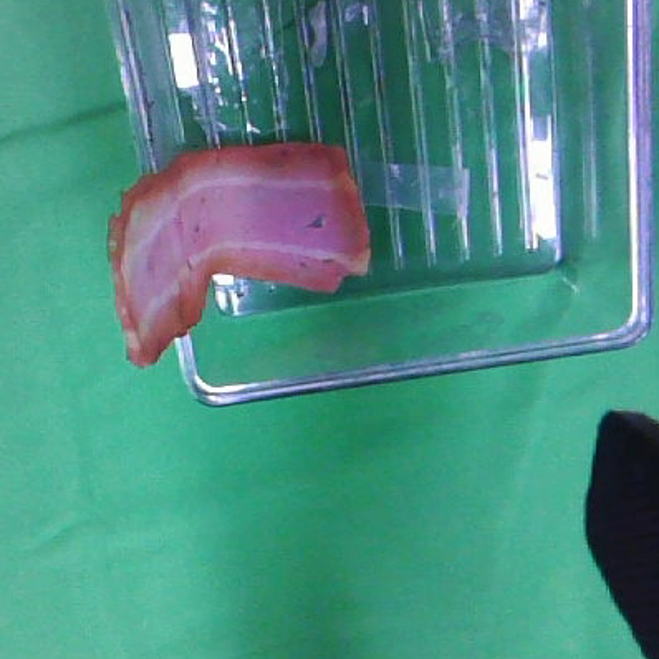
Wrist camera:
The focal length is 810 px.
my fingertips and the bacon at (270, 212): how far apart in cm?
15.2 centimetres
